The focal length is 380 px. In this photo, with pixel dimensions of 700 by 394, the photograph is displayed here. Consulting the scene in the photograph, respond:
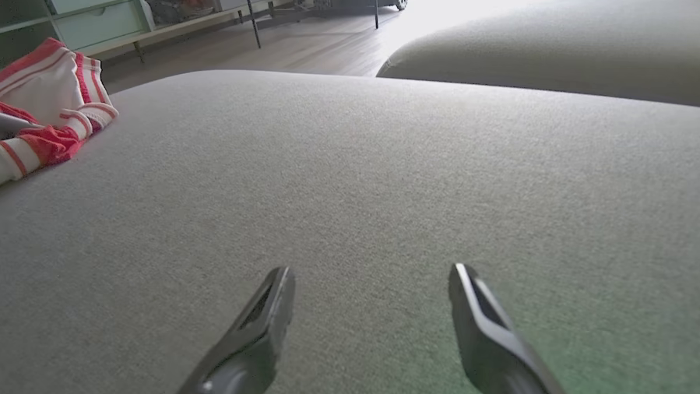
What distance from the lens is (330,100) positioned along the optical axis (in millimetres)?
341

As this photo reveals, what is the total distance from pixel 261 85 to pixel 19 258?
10.28 inches

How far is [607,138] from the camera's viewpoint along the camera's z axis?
0.735ft

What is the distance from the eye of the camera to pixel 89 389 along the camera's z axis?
0.448 feet

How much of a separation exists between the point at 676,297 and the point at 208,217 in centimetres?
20.5

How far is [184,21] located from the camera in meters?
2.263

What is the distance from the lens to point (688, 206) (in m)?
0.164

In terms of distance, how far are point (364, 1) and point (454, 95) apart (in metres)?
2.691

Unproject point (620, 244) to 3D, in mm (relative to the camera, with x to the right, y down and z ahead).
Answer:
(108, 19, 150)

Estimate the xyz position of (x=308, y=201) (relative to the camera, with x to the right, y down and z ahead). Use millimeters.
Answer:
(-21, 3, 207)

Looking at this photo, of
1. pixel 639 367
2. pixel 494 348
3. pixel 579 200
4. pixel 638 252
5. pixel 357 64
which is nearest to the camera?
pixel 494 348

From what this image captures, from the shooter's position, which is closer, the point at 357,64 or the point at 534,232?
the point at 534,232

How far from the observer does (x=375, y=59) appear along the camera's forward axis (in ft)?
5.961

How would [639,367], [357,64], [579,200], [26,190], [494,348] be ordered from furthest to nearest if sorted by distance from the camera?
[357,64]
[26,190]
[579,200]
[639,367]
[494,348]

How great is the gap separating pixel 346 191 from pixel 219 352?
0.139 m

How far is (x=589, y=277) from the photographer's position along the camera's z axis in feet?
0.459

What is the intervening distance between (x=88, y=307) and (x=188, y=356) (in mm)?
62

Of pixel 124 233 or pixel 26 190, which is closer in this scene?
pixel 124 233

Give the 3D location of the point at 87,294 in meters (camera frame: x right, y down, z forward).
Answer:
(-0.117, 0.044, 0.174)

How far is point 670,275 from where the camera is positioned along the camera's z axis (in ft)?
0.444

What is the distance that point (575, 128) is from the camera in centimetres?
24.0

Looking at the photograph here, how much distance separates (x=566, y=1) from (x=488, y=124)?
63.1cm
